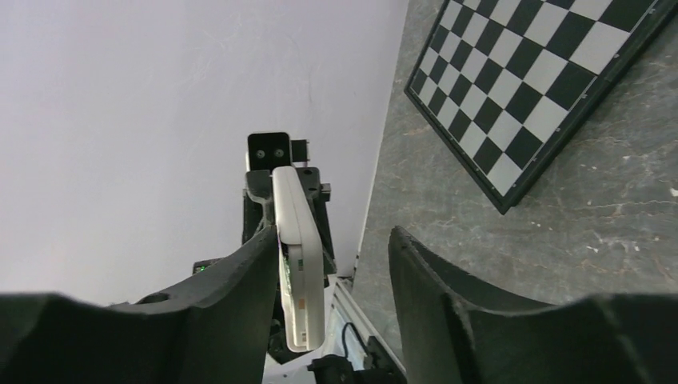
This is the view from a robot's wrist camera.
So how far away from us is the spot at pixel column 570, row 353 in this picture in inches? Leave out the unit. -> 1.5
Of the two, the spot at pixel column 405, row 240 and the spot at pixel column 654, row 84, which is closest to the camera? -> spot at pixel column 405, row 240
Report the depth value at the spot at pixel column 576, row 139. Report lengths in inches. Leave out the unit. -> 13.2
What is the range offset of the spot at pixel column 490, row 122 behind the spot at pixel column 272, row 204 in inches? Leave out the unit. -> 7.4
How far is the spot at pixel column 570, row 353 from the spot at pixel column 654, row 84 in inches? Leave out the unit. -> 13.9
How far is the spot at pixel column 165, row 154 from me, looking through this camera in inches? Leave out the unit. -> 26.0
